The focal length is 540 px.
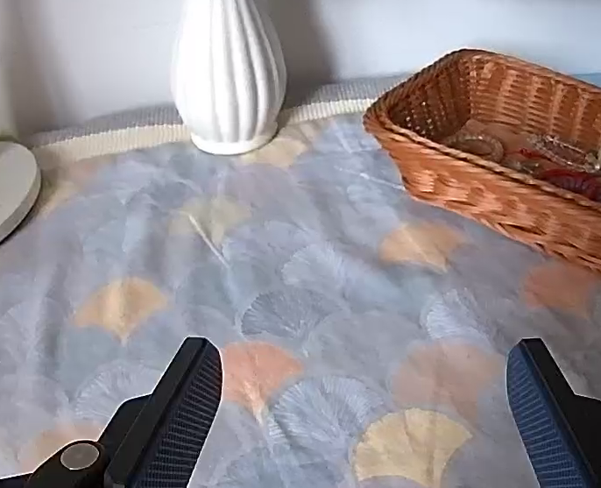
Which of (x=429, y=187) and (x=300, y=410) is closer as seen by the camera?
(x=300, y=410)

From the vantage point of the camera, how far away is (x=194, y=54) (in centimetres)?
37.6

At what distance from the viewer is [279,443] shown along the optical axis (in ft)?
0.806

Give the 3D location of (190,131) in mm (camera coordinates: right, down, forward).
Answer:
(-93, -91, 436)

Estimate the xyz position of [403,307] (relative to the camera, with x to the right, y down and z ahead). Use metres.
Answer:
(0.059, 0.037, 0.307)

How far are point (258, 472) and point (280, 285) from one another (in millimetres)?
122

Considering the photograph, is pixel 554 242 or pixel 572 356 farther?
pixel 554 242

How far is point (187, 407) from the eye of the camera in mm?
100

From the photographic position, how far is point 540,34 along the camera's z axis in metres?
0.523

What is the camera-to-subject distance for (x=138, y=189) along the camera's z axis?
15.89 inches

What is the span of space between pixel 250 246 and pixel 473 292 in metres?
0.145

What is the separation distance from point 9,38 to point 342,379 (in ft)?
1.365

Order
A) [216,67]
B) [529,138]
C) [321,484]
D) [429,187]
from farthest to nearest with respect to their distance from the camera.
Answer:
[529,138], [216,67], [429,187], [321,484]

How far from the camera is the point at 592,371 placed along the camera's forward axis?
258mm

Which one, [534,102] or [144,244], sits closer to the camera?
[144,244]

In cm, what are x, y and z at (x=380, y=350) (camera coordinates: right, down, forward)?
(4.2, 5.8, 28.5)

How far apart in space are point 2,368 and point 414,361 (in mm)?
238

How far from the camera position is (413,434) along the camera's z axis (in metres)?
0.244

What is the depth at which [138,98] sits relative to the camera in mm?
488

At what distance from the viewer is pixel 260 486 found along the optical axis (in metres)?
0.229

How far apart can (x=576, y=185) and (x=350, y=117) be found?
205 millimetres

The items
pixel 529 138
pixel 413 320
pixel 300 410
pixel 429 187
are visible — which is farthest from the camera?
pixel 529 138

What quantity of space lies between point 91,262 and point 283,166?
165mm
